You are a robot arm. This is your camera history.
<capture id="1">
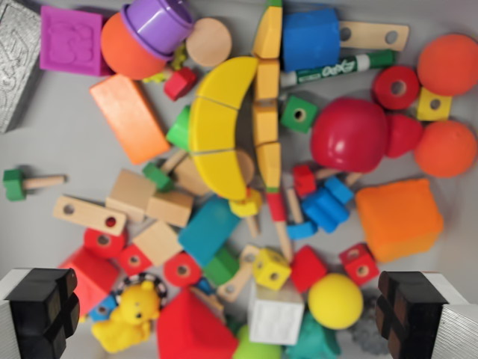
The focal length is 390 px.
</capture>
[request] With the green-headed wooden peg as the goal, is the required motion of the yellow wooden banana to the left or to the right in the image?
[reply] left
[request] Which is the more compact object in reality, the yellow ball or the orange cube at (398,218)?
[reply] the yellow ball
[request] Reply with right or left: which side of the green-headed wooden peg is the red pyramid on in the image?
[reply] right
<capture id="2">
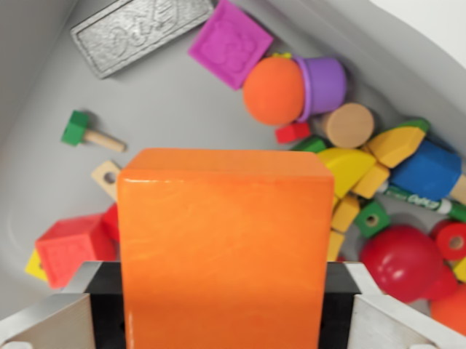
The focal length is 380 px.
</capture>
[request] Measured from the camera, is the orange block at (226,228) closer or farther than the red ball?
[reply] closer
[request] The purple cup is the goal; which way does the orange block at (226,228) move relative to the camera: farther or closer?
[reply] farther
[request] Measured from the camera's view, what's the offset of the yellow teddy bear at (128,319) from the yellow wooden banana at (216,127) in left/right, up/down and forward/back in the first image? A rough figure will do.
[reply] left: 4 inches / down: 8 inches / forward: 3 inches
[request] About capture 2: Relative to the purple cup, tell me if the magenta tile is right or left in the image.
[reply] left
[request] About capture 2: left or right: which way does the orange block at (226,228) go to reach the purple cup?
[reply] right
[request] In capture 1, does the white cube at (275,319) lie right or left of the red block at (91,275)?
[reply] right
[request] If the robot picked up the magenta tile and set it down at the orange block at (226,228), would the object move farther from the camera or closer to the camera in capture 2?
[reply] closer
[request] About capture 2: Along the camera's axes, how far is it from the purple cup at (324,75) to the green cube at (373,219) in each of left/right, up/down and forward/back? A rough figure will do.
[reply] right: 3 inches / down: 5 inches / forward: 3 inches
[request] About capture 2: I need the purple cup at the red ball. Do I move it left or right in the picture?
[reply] right
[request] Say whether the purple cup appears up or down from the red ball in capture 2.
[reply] up
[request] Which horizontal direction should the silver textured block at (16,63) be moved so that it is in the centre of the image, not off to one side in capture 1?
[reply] right
